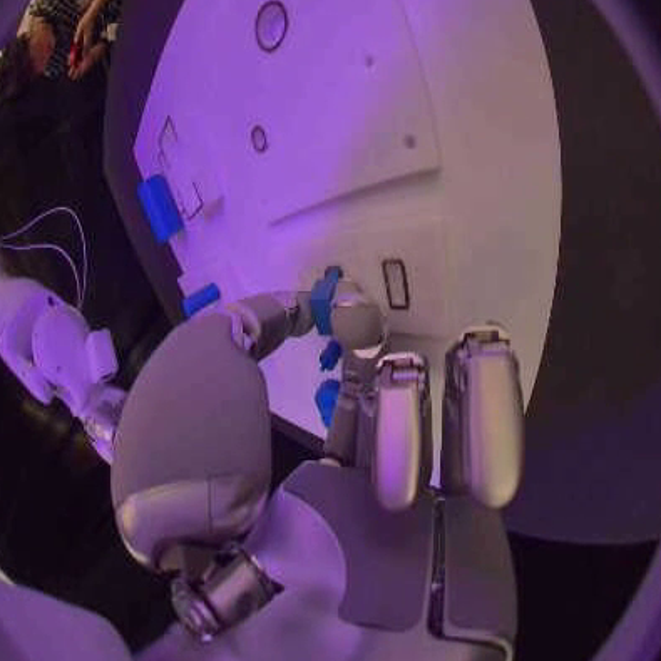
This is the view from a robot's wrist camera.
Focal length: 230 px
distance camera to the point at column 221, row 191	156 mm
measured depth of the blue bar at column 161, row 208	191 mm
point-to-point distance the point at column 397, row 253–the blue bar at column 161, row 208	246 mm
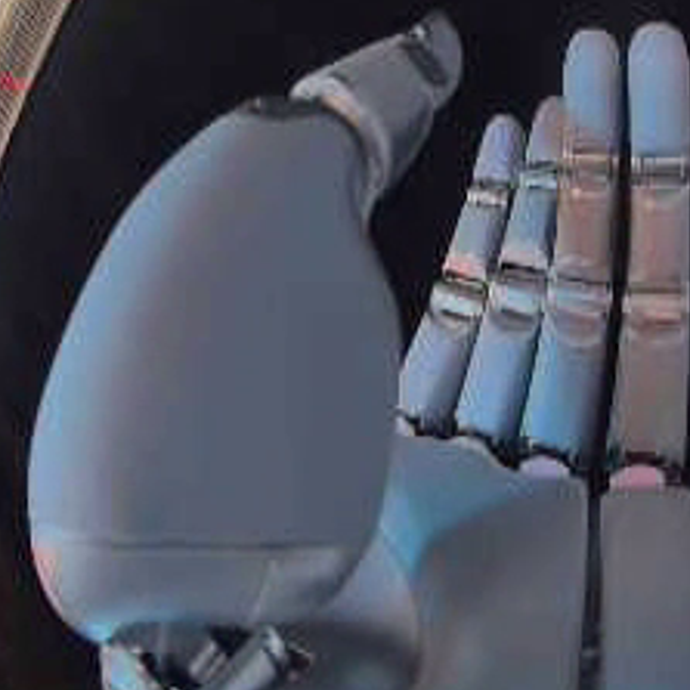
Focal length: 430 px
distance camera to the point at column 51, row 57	1031 mm
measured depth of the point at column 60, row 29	1039 mm
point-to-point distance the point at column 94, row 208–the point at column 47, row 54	648 mm
